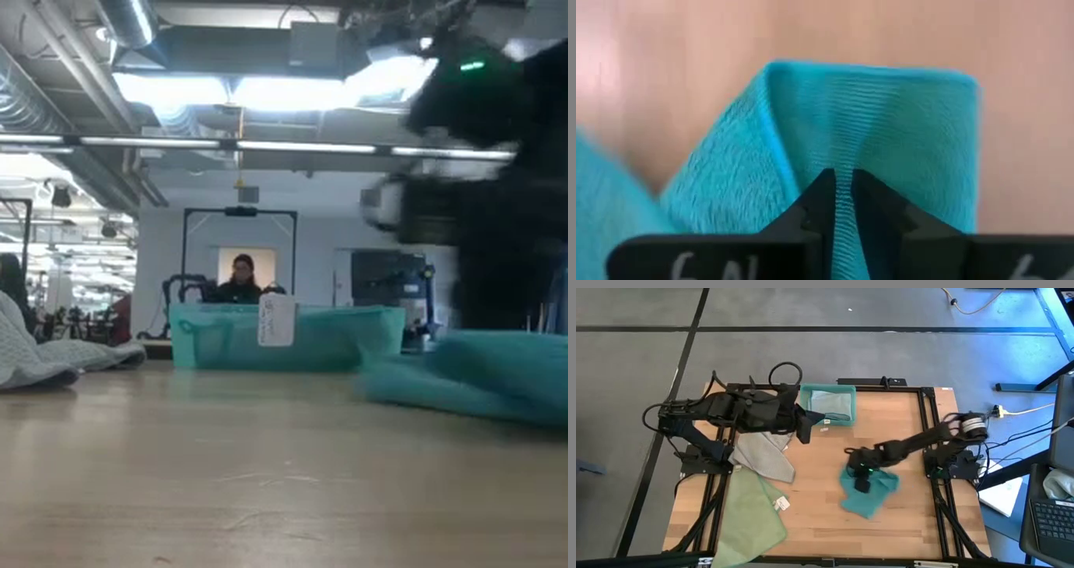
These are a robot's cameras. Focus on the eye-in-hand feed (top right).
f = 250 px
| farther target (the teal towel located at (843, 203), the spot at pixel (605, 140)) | the spot at pixel (605, 140) |
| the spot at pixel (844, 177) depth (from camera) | 4 inches |
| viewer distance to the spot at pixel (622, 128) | 6 inches |
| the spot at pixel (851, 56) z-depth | 5 inches |
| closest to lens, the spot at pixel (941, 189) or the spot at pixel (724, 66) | the spot at pixel (941, 189) |
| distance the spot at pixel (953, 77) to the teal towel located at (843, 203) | 3 inches |
